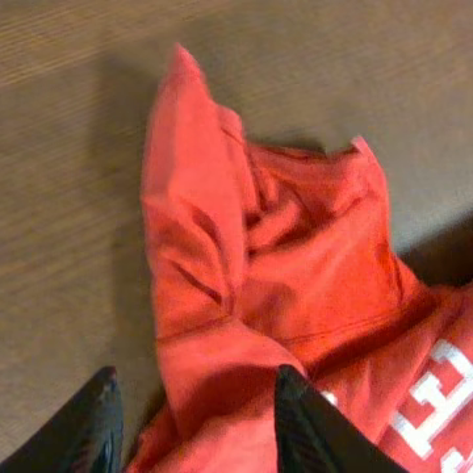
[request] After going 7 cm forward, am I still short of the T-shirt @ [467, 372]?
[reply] yep
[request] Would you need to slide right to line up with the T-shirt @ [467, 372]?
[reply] yep
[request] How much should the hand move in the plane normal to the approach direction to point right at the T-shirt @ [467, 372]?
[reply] right by 13.4 cm, down by 8.2 cm
